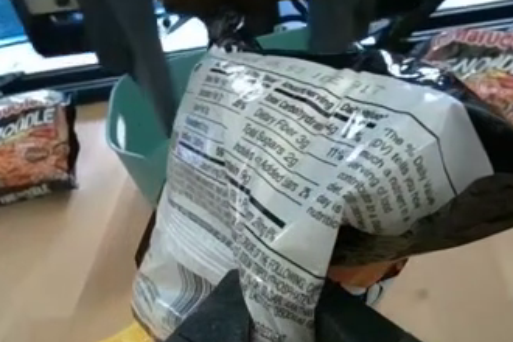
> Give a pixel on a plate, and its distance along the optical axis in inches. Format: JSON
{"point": null, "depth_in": null}
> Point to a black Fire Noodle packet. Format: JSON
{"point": [313, 162]}
